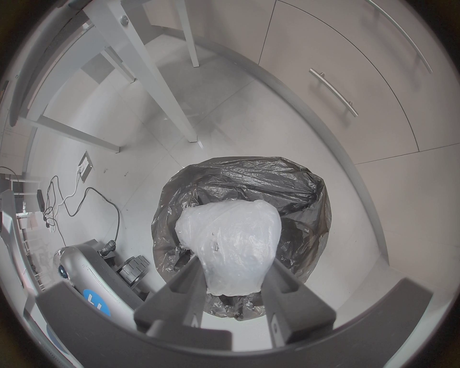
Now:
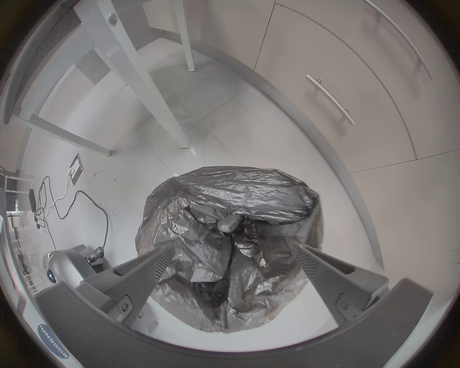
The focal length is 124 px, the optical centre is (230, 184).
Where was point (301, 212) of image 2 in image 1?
[307, 197]
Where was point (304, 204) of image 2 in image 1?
[309, 189]
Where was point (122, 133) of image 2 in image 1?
[130, 129]
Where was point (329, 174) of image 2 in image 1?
[334, 166]
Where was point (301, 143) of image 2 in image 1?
[306, 135]
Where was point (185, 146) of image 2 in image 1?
[193, 140]
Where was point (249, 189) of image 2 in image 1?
[256, 176]
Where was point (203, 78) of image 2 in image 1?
[207, 73]
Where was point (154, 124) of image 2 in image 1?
[162, 120]
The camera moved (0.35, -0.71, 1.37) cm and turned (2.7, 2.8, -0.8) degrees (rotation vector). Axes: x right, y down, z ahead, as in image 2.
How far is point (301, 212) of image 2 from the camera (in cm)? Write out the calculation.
In image 1: (307, 197)
Lens distortion: too large to triangulate
Depth ≈ 11.2 cm
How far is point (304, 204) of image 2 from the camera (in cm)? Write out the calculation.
In image 1: (309, 189)
Lens distortion: too large to triangulate
Depth ≈ 11.1 cm
